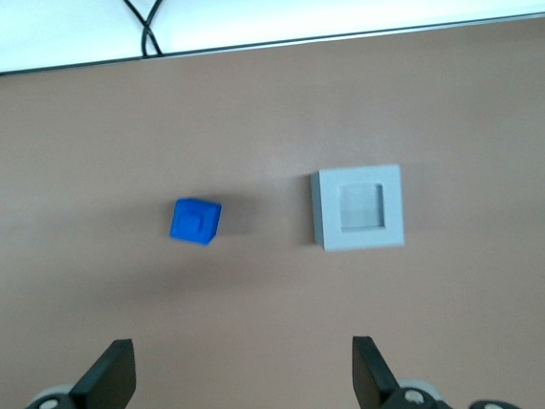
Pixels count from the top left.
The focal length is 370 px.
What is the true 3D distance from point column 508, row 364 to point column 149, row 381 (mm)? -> 484 mm.
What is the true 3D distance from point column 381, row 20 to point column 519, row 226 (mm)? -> 335 mm.
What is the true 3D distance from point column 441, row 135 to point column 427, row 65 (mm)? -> 95 mm.
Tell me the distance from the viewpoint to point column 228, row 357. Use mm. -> 487 mm.
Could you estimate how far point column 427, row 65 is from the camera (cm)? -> 49.1 cm.
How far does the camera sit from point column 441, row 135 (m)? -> 0.492 m.
